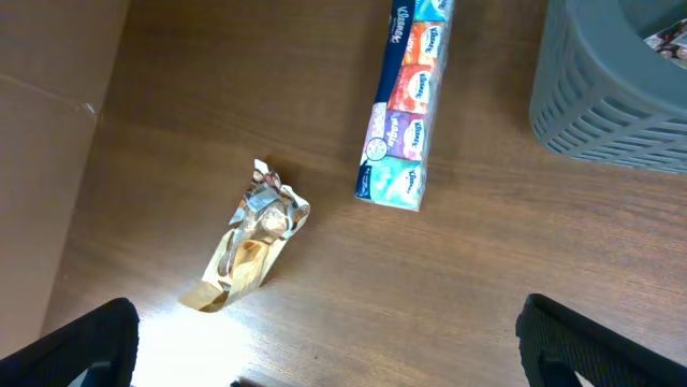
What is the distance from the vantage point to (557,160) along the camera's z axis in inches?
15.87

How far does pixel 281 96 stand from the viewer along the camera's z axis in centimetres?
50.0

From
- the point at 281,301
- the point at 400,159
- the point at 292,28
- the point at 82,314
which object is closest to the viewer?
the point at 400,159

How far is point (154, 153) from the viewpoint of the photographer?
0.545m

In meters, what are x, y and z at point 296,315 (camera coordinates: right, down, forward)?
(-0.063, 0.160, 0.461)

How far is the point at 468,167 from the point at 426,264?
13.0cm

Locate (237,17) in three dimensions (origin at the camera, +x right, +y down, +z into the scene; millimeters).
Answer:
(-164, -272, 534)

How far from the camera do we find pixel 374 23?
1.567 feet

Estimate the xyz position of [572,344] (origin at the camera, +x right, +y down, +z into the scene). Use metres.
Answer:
(0.051, 0.034, 0.077)

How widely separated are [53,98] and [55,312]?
1.115ft

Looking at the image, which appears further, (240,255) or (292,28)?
(292,28)

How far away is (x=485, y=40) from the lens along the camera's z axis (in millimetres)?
438

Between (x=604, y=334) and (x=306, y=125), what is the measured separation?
0.446m

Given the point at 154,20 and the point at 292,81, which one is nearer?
the point at 292,81

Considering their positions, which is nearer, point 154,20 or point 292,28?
point 292,28

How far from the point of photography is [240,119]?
20.18 inches

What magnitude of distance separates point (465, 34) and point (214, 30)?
37.6 centimetres

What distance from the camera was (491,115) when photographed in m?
0.427

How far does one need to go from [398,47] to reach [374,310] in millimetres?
317

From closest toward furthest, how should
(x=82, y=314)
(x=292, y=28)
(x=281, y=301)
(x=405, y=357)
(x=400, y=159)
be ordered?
(x=400, y=159)
(x=405, y=357)
(x=281, y=301)
(x=292, y=28)
(x=82, y=314)

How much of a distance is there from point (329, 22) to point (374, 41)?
0.075 meters

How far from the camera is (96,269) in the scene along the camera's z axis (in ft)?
1.805

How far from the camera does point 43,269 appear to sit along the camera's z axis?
21.72 inches
